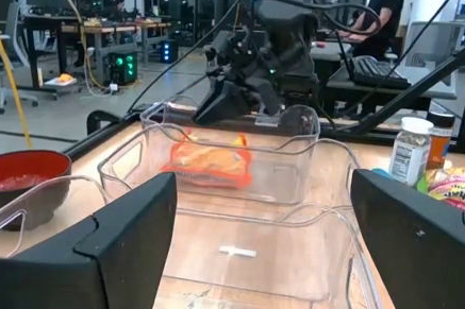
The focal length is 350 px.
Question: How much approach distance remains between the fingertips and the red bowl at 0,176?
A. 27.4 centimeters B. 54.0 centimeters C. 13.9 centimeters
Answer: A. 27.4 centimeters

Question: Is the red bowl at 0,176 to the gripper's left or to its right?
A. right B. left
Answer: B. left

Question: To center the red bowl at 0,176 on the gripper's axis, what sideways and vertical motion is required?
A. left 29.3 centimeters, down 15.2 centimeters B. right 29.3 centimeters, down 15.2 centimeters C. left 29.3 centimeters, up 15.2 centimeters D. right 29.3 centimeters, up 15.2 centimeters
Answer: A. left 29.3 centimeters, down 15.2 centimeters

